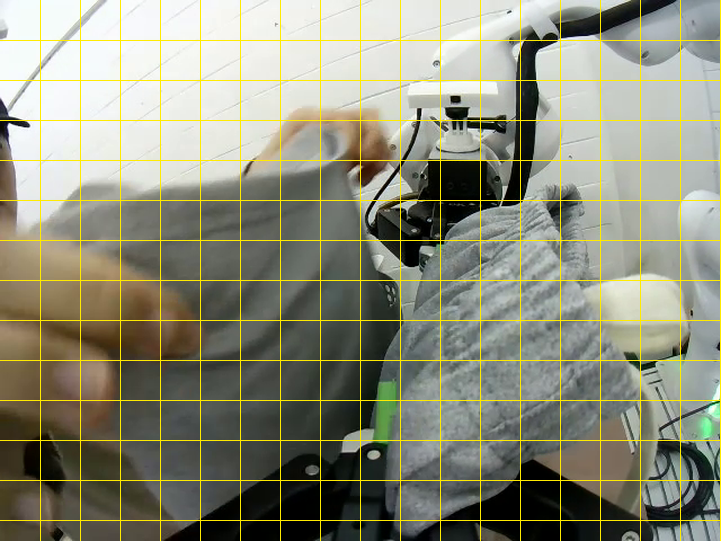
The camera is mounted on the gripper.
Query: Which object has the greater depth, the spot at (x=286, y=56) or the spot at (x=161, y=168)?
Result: The spot at (x=161, y=168)
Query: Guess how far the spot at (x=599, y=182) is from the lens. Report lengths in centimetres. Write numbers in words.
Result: One hundred forty-eight centimetres
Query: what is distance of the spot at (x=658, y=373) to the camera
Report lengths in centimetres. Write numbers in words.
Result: Sixty-nine centimetres
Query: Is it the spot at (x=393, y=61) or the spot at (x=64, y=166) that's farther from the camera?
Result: The spot at (x=64, y=166)
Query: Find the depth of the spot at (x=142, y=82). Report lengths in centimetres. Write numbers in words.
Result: One hundred seventy-four centimetres
